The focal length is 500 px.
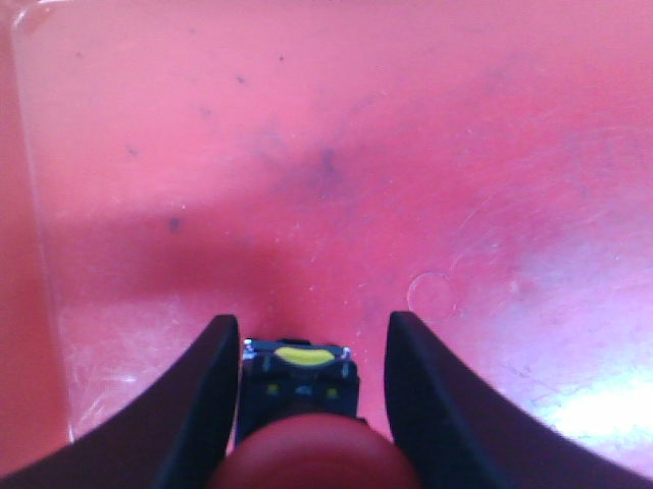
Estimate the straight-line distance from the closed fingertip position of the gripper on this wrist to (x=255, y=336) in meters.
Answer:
0.047

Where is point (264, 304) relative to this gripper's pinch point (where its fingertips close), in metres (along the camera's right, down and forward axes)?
(-0.017, -0.003, 0.044)

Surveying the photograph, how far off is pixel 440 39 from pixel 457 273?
81mm

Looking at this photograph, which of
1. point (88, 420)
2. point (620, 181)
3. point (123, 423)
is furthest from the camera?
point (620, 181)

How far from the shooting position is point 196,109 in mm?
165

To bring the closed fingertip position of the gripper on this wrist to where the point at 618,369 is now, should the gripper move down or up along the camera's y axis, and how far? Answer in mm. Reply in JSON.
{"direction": "down", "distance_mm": 21}

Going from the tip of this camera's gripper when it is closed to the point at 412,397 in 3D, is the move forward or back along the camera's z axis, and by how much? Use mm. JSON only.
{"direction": "back", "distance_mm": 25}

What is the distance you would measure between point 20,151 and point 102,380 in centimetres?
7.7

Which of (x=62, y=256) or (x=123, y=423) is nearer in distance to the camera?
(x=123, y=423)

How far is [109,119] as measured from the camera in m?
0.163

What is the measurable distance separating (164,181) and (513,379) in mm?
134

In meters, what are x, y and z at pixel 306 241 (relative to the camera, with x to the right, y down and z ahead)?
(-0.003, 0.006, 0.166)

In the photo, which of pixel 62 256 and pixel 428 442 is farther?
pixel 62 256

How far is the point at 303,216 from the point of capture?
6.56 inches

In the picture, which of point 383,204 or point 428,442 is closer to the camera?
point 428,442

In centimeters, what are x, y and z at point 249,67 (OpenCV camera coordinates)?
(-2.2, -5.2, 16.7)

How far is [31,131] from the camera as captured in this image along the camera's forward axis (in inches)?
6.31

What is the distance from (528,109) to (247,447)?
5.78 inches

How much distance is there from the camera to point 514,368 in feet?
0.561

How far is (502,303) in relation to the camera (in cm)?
17.2

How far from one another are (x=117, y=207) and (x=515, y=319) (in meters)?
0.137

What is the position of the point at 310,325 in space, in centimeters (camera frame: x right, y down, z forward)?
(-0.2, 3.4, 16.5)

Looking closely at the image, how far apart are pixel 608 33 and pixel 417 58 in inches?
2.77

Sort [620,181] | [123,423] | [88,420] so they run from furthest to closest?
[620,181]
[88,420]
[123,423]

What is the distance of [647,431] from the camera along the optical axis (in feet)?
0.573

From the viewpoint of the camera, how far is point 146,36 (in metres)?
0.165

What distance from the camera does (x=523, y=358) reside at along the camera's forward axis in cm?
17.2
